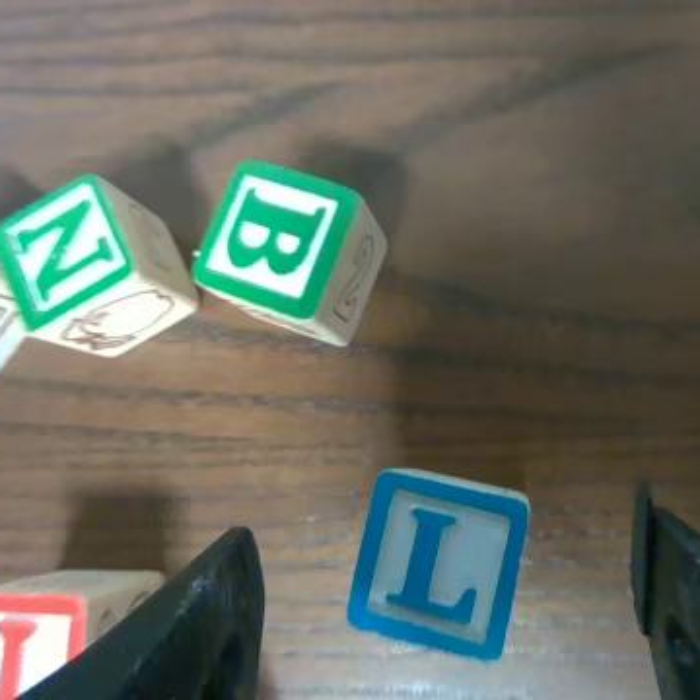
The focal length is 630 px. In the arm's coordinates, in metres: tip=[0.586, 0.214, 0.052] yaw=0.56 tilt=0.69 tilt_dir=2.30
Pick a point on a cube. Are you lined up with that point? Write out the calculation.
Cube: pixel (294, 245)
Spot straight below the gripper: (448, 566)
Error right in the picture ~ -0.033 m
Error up in the picture ~ 0.064 m
Picture right, in the arm's axes = (cos(yaw), sin(yaw)) = (cos(0.56), sin(0.56)) = (0.847, 0.531)
Picture up, in the arm's axes = (-sin(yaw), cos(yaw)) = (-0.531, 0.847)
Move = error right * picture right + error up * picture up = -0.033 * (0.847, 0.531) + 0.064 * (-0.531, 0.847) = (-0.062, 0.037) m
Goal = tip + move = (0.586, 0.214) + (-0.062, 0.037) = (0.524, 0.251) m
Length of the move = sqrt((-0.062)**2 + 0.037**2) = 0.072 m
Lined up (within 0.02 m)? 0.072 >= 0.02, so no
